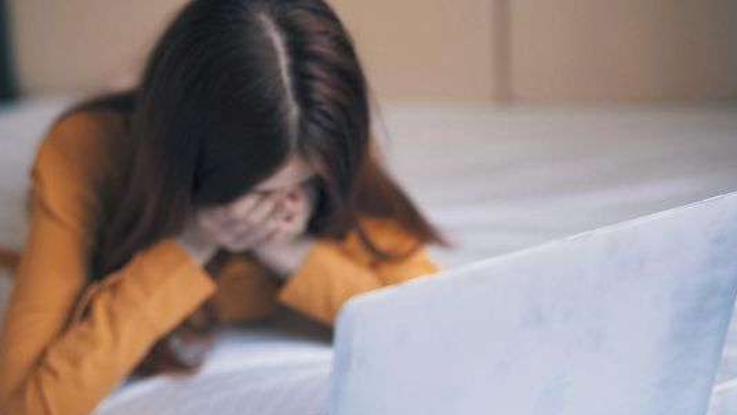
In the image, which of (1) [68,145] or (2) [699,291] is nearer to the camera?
(2) [699,291]

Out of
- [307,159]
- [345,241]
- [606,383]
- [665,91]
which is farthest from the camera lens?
[665,91]

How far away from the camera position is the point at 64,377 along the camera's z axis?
73 cm

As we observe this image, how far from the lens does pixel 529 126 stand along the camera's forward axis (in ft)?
5.32

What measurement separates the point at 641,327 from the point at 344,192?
0.37 metres

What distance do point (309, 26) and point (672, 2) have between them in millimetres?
1131

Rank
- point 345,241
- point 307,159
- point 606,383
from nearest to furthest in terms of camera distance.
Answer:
point 606,383 → point 307,159 → point 345,241

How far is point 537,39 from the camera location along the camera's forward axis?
181 cm

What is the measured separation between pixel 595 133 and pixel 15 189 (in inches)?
35.8

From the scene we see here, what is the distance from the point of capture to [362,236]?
88 centimetres

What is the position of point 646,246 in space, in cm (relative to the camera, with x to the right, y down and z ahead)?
(14, 2, 45)

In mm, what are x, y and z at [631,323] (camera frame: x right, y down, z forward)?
(135, 60, 476)

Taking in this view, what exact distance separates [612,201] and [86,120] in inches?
23.1

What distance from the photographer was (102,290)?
79cm

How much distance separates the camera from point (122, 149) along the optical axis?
0.90m

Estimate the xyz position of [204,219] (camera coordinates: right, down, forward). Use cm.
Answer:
(-14, 1, 78)

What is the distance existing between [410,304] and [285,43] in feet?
1.27

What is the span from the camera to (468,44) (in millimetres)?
1868

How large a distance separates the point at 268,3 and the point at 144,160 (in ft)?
0.56

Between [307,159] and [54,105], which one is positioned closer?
[307,159]

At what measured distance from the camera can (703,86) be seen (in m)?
1.71

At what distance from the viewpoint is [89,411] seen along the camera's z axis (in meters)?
0.74

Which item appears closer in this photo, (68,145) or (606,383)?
(606,383)
